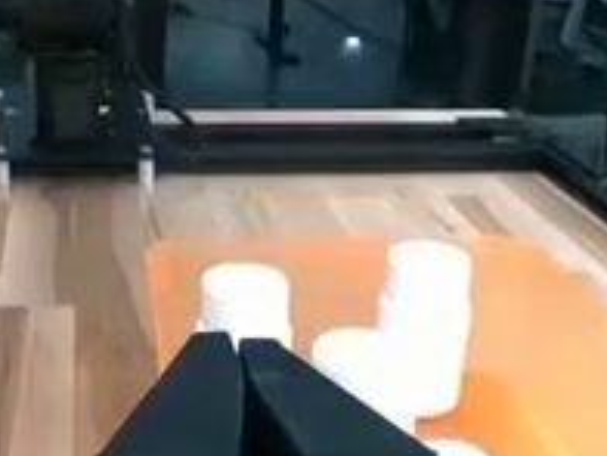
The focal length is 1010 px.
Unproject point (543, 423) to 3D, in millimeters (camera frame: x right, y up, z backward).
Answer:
(104, -87, -472)

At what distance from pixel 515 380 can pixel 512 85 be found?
7.105ft

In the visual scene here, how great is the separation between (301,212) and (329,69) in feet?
8.156

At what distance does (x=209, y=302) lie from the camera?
418mm

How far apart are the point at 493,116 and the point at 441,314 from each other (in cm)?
49.9

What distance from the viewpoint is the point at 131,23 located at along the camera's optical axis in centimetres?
70.9

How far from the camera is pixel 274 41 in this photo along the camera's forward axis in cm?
307.5

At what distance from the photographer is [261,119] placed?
877mm

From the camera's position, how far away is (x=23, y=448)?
0.415m

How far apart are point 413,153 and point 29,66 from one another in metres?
0.309

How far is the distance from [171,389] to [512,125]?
0.818 metres

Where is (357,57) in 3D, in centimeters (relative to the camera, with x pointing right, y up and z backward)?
(15.4, 52.9, -316.1)

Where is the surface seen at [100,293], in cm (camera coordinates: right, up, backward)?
(-11.6, -3.7, -56.3)

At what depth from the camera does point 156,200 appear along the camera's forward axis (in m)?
0.712

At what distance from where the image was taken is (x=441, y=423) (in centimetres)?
46.4

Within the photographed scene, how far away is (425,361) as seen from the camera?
463mm

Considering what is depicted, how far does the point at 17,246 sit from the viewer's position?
2.016 ft
